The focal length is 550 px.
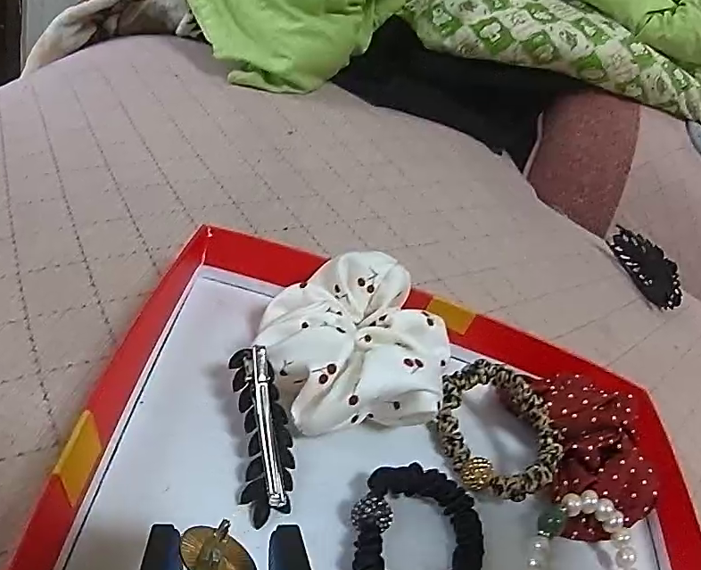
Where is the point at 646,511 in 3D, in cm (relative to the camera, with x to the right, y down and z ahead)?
(13.9, 9.0, 20.8)

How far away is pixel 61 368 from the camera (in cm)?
19.2

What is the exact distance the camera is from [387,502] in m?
0.172

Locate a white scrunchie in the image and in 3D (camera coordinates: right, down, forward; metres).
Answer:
(355, 357), at (0.002, 0.025, 0.193)

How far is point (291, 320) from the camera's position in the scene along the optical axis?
208 mm

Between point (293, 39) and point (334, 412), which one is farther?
point (293, 39)

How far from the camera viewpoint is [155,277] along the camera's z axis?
0.259 metres

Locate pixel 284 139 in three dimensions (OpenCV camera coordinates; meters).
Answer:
(-0.051, -0.124, 0.454)

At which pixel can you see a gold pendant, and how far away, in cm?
(217, 563), 10.9 cm

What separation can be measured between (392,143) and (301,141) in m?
0.102

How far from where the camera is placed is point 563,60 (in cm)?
57.4

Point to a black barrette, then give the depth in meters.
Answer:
(264, 438), 0.177 meters

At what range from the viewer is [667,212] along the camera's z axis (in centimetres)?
60.6

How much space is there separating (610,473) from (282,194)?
0.269 metres

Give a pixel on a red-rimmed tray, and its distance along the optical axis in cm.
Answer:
[89, 444], 14.4 cm

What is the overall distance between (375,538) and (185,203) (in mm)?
239

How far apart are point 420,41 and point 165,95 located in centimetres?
30.9

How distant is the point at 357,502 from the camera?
172 mm

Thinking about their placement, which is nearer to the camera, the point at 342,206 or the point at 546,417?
the point at 546,417

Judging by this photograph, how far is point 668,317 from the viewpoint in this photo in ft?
1.603

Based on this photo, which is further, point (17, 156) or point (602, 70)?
point (602, 70)
